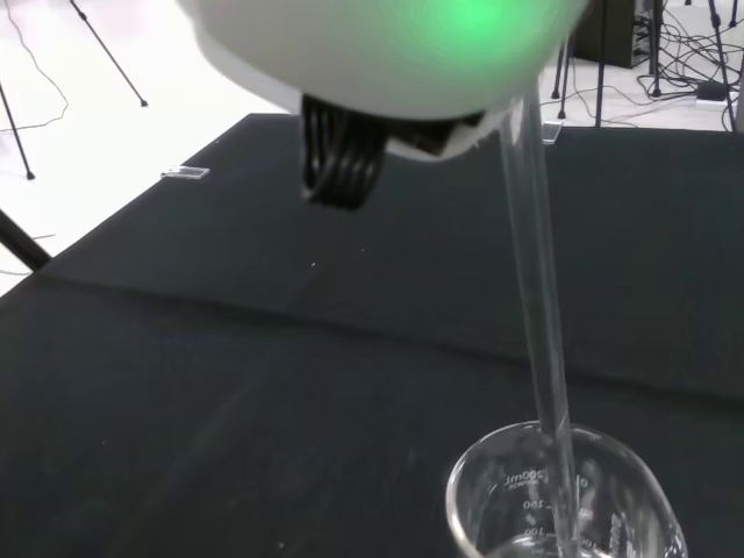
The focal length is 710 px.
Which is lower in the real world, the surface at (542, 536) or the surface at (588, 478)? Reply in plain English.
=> It's the surface at (542, 536).
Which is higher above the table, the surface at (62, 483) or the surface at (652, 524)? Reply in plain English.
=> The surface at (652, 524) is higher.
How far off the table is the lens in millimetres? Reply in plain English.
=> The camera is at 289 mm.
